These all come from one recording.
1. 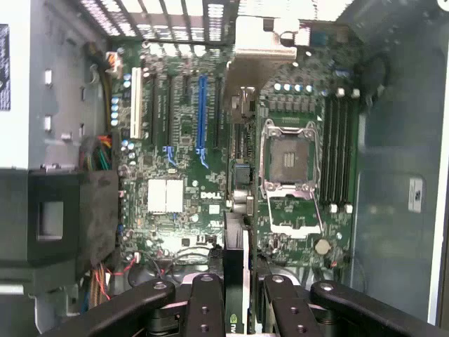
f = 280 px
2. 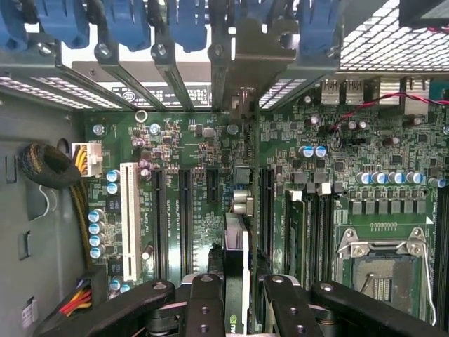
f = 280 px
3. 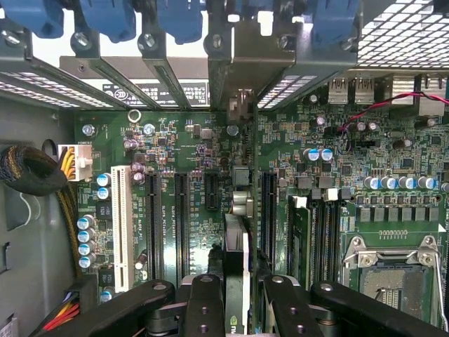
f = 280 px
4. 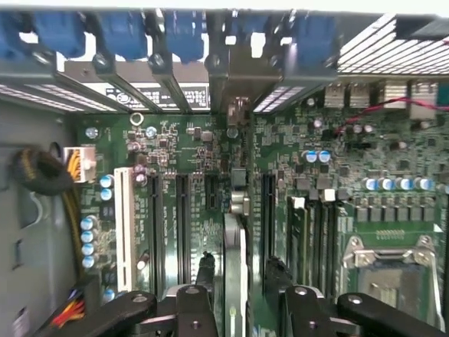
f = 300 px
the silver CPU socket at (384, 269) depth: 22.7 cm
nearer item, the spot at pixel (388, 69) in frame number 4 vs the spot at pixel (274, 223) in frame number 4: the spot at pixel (388, 69) in frame number 4
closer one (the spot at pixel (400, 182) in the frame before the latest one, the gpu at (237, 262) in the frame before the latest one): the gpu at (237, 262) in the frame before the latest one
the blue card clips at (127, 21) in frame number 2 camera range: 8.3 cm
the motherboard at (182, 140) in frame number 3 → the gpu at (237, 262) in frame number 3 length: 9.9 cm
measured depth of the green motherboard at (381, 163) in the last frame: 22.4 cm
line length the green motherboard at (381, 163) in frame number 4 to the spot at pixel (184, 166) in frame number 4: 14.7 cm
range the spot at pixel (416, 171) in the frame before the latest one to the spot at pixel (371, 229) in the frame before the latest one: 5.4 cm
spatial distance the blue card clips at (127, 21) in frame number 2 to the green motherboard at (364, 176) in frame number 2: 19.1 cm
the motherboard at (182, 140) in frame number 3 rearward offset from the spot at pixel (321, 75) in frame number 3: 9.5 cm
